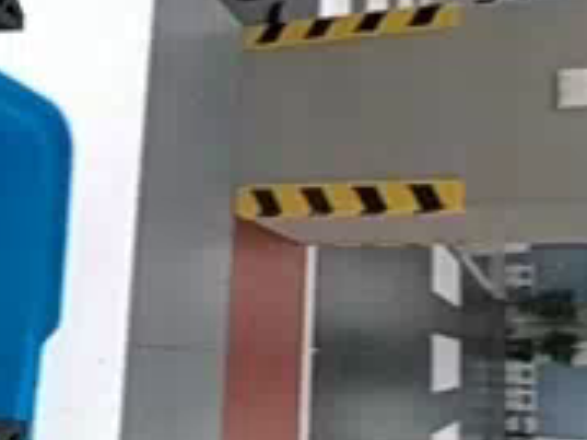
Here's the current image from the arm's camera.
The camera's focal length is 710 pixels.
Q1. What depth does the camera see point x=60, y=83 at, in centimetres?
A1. ~50 centimetres

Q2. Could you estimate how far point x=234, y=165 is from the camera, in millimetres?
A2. ~2578 millimetres

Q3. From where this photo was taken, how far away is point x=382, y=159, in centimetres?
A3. ~239 centimetres

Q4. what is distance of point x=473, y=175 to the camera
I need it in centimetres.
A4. ~228 centimetres

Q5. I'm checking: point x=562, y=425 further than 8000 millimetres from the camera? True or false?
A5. True

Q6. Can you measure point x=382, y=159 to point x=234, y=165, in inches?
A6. ~21 inches

